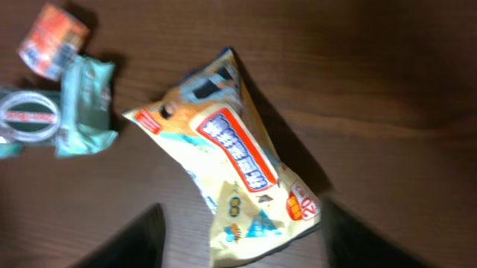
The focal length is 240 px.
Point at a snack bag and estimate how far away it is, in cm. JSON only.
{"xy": [54, 41], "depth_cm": 26.7}
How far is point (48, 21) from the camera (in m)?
0.27
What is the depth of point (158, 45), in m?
0.29
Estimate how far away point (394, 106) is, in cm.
25.7
